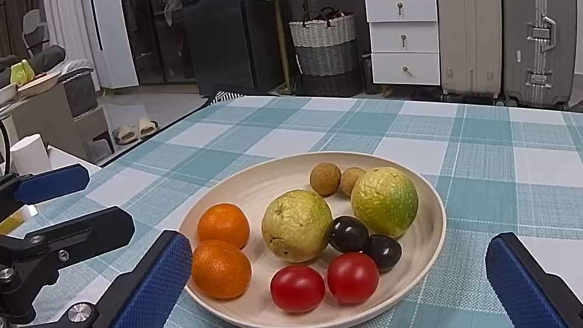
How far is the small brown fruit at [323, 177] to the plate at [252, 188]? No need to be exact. Approx. 7 cm.
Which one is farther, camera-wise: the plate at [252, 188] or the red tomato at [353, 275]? The plate.
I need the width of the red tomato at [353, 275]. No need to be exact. Approx. 3 cm.
